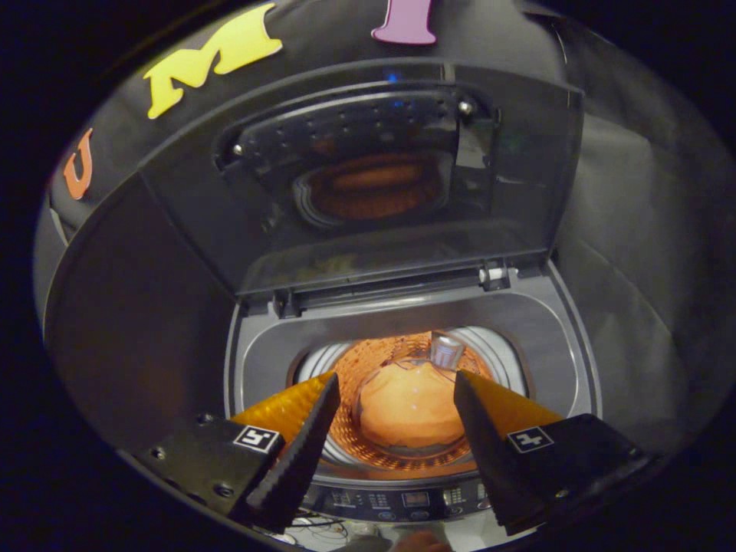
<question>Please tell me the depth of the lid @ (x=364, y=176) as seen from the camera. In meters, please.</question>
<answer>0.172 meters.</answer>
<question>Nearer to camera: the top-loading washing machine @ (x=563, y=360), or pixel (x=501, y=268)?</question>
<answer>The top-loading washing machine @ (x=563, y=360).</answer>
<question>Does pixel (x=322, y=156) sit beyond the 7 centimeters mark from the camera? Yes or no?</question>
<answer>Yes.</answer>
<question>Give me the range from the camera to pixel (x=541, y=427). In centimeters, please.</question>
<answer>5.6 centimeters.</answer>
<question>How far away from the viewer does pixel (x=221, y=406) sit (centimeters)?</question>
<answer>22.7 centimeters.</answer>
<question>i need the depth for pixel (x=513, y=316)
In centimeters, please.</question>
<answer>22.4 centimeters.</answer>
